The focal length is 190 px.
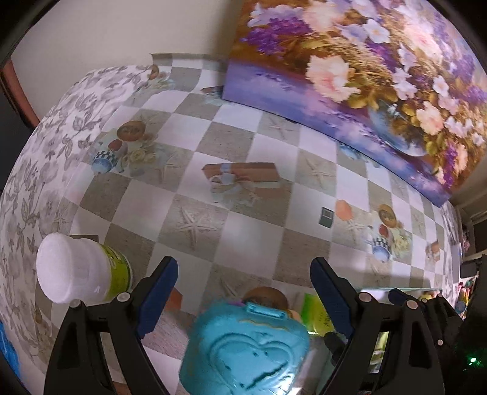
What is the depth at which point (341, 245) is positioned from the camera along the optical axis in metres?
0.217

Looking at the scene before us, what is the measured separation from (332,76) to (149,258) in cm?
34.0

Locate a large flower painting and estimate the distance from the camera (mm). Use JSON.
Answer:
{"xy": [366, 76], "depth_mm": 177}

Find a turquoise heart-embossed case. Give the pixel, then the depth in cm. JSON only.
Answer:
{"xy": [247, 349], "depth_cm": 9.1}

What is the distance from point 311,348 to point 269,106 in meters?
0.350

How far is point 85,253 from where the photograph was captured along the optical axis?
98 millimetres

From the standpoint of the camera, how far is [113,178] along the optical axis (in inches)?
8.07

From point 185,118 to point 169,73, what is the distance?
148 millimetres

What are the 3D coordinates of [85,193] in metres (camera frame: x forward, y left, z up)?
(0.190, 0.217, 0.021)

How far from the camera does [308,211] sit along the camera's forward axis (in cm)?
22.6

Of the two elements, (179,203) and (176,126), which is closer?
(179,203)

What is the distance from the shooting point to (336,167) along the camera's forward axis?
0.844 ft

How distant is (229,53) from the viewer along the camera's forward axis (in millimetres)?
237

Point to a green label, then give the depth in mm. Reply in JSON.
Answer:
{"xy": [118, 271], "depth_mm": 134}

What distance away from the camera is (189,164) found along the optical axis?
22.5cm

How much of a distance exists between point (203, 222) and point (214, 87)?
24.9 centimetres

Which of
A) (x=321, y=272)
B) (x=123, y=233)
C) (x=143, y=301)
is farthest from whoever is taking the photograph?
(x=123, y=233)

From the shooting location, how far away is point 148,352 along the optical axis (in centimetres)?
14.3

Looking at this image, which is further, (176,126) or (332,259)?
(176,126)

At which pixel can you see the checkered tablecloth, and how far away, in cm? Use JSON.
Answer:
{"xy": [243, 228], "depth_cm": 20.8}

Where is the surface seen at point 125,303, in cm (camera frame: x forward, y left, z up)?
(6.4, 5.3, -4.3)
